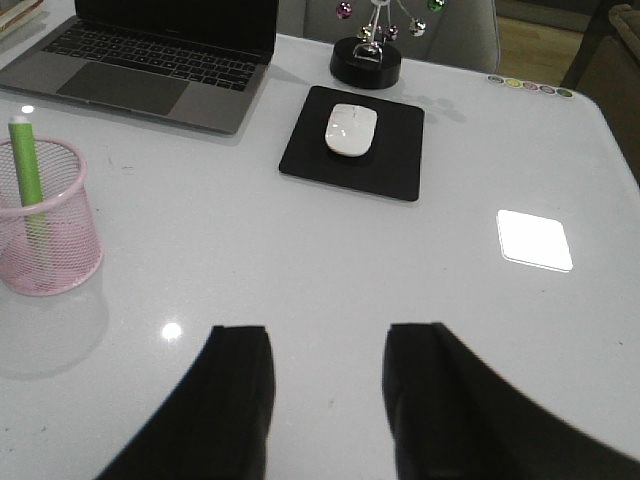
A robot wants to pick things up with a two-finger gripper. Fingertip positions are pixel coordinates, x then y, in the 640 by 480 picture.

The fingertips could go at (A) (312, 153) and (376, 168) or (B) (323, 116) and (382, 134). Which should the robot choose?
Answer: B

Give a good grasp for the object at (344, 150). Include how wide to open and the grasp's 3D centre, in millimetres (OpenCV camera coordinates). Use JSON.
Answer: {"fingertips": [[318, 130], [379, 143]], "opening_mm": 79, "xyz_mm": [40, -115, 618]}

